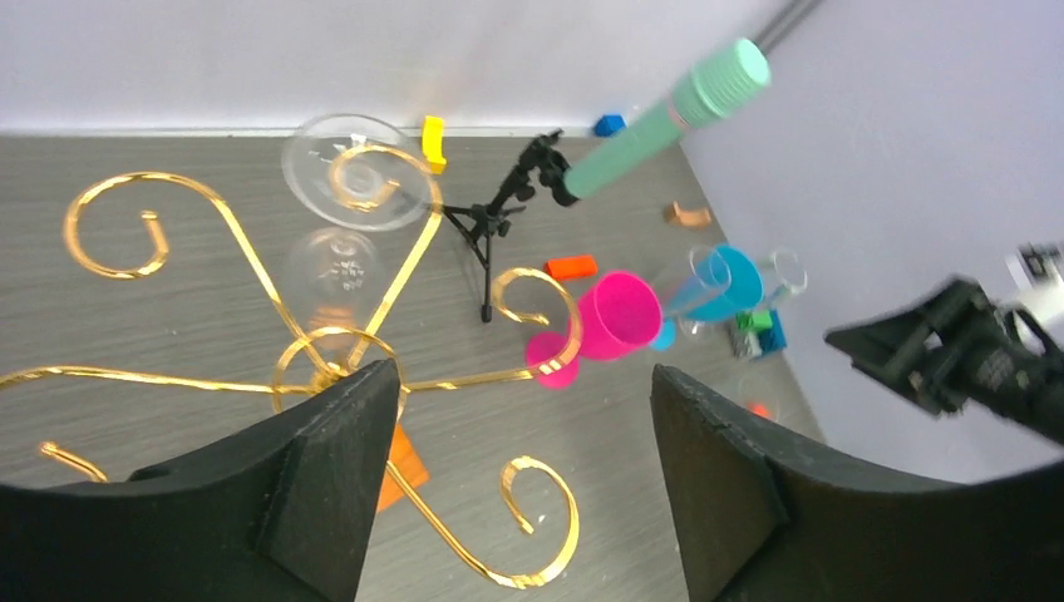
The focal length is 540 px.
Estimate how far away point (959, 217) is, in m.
0.689
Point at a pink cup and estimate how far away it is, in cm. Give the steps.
Pixel: (619, 306)
Opposite edges: (618, 271), (621, 356)
Apparent size = √((621 - 618)² + (356 - 271)²) = 85 px
Real size ≈ 9.0 cm
Distance = focal length × real size / apparent size = 540 × 9.0 / 85 = 57.2 cm
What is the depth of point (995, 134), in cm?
64.6
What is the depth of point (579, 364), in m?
0.698
